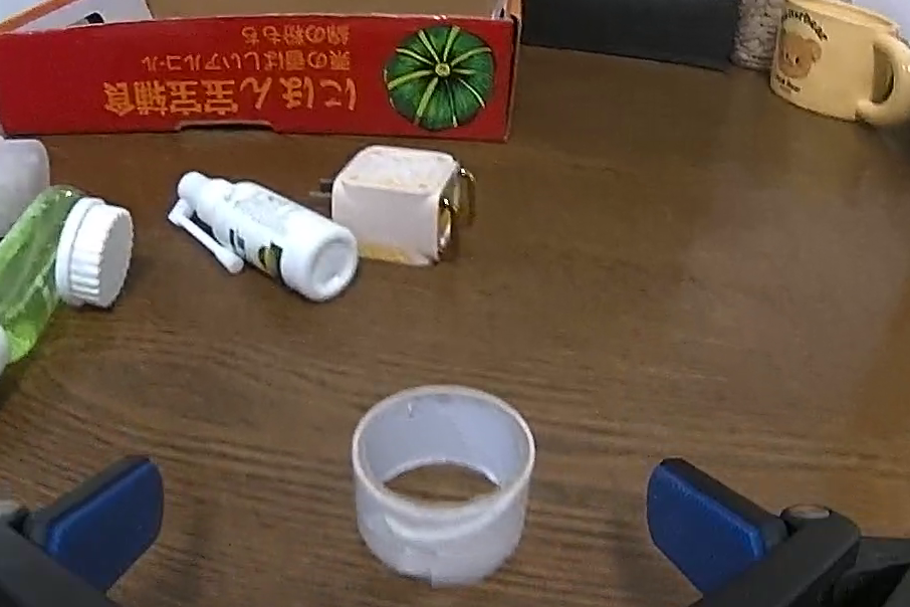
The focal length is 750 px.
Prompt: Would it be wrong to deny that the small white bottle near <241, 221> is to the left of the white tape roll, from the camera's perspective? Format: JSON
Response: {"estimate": "yes"}

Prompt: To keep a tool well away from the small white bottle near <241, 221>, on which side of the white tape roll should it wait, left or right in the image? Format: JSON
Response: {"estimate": "right"}

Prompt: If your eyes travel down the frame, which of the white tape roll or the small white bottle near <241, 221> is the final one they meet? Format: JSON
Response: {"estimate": "the white tape roll"}

